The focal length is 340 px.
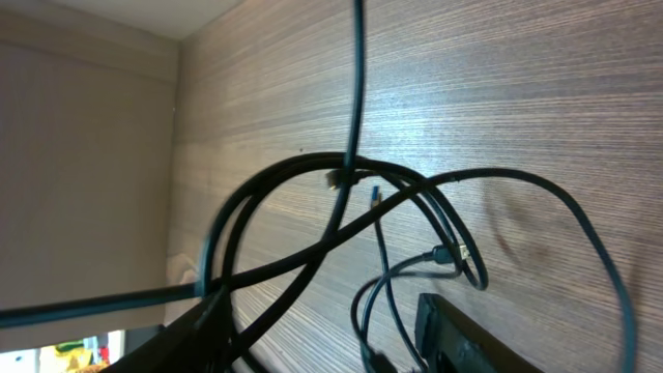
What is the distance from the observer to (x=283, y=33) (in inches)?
21.20

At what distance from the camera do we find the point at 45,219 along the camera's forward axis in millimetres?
762

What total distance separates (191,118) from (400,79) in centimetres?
61.9

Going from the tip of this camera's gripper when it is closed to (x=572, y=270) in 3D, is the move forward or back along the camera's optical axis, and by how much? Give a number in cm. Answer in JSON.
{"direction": "forward", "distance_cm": 15.5}

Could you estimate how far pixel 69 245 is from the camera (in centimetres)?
79.6

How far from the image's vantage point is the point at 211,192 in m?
0.723

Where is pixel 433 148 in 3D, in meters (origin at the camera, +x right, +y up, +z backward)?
(0.106, 0.037, -0.338)

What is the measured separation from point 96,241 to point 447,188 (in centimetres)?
86.8

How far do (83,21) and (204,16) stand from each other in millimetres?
300

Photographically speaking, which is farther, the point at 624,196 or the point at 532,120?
the point at 532,120

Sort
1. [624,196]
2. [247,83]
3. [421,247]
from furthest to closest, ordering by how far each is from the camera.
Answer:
[247,83] > [421,247] > [624,196]

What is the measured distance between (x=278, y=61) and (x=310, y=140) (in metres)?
0.162

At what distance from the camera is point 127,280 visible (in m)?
0.886

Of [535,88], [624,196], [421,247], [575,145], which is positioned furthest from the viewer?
[421,247]

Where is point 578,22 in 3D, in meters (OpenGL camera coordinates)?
(0.189, 0.123, -0.251)

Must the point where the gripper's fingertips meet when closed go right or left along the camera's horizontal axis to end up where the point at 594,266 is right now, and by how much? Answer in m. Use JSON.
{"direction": "right", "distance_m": 0.193}

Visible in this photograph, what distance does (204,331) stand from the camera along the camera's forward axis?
75mm

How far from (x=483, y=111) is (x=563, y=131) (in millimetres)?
66

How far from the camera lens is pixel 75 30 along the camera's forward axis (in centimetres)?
76.0

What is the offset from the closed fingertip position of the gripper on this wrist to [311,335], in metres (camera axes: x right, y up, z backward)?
(-0.023, -0.176, -0.377)

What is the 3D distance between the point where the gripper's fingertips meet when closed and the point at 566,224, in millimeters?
241

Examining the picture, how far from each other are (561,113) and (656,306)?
0.144 metres

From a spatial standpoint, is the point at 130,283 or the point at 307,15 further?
the point at 130,283

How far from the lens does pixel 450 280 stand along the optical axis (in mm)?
322

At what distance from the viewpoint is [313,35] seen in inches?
19.00

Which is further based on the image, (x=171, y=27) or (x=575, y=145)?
(x=171, y=27)

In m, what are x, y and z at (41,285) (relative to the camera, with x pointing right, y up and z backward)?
(-0.664, -0.232, -0.771)
